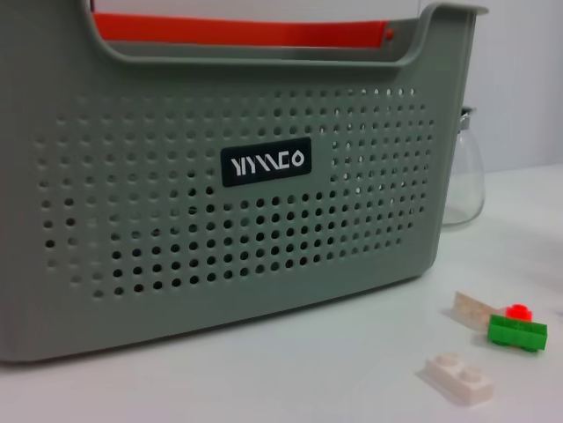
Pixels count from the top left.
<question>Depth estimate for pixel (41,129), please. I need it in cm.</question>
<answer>The range from the camera to pixel (41,129) is 24.6 cm.</answer>
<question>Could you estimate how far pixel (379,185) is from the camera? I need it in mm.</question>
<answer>Relative to the camera, pixel (379,185) sits at a depth of 353 mm.</answer>
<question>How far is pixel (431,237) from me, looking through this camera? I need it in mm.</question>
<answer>The z-distance from the camera to pixel (431,237) is 399 mm.</answer>
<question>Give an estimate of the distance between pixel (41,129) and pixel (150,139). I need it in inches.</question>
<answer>The Euclidean distance from pixel (41,129) to pixel (150,139) measures 2.0 in.</answer>
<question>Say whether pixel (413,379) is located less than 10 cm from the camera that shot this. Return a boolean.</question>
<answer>false</answer>
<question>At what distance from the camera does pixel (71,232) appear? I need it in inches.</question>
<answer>The camera sees pixel (71,232) at a depth of 10.5 in.</answer>
